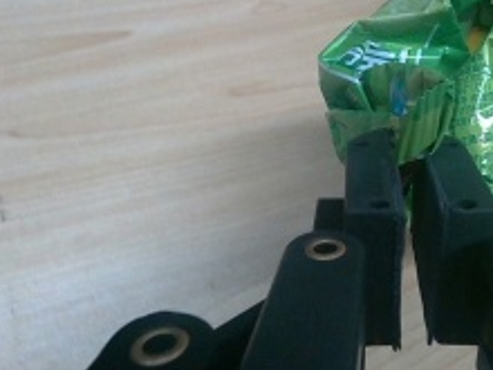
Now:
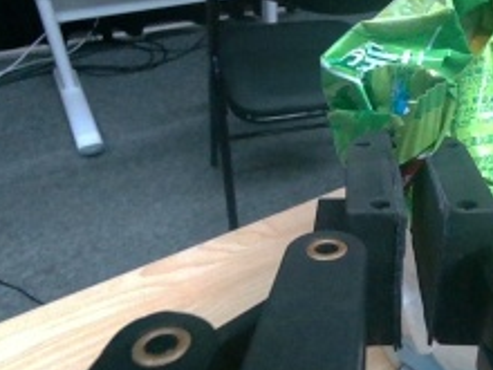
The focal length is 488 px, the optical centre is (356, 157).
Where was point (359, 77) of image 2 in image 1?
moved
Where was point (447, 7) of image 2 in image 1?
moved
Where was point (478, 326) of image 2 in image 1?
on the gripper
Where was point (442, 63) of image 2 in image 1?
moved
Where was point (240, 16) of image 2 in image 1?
out of view
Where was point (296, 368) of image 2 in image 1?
on the gripper
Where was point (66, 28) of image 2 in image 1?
out of view
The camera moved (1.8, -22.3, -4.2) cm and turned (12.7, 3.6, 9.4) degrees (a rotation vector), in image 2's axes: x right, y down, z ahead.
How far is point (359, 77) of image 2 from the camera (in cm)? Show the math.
Match in image 1: it moved, so can't triangulate
Depth by eye ≈ 11.2 cm
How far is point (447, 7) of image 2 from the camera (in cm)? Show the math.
Match in image 1: it moved, so can't triangulate
Depth by eye ≈ 12.3 cm
